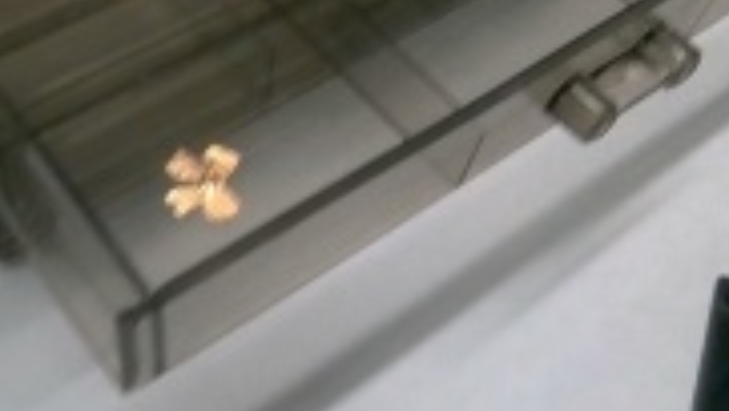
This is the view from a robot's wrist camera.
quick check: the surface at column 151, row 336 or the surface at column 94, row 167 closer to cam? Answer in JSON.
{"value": "surface at column 151, row 336"}
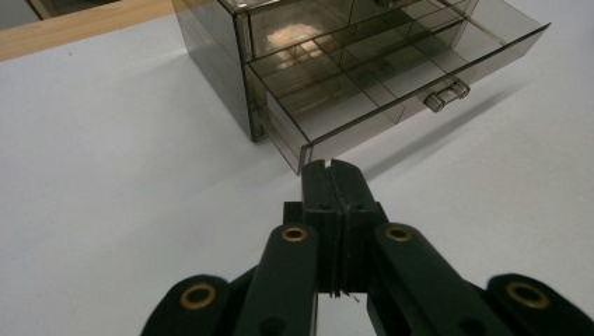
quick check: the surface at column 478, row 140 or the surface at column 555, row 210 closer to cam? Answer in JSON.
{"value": "surface at column 555, row 210"}
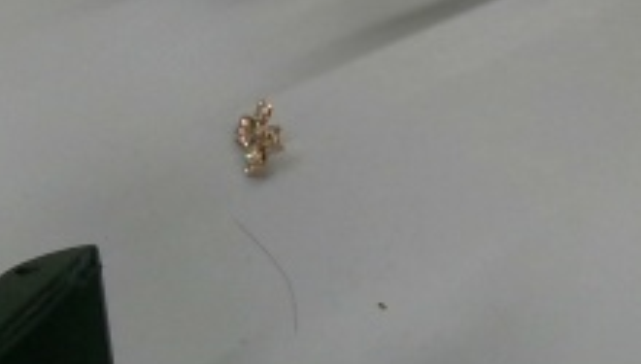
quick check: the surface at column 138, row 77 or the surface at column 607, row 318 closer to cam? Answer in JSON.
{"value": "surface at column 607, row 318"}
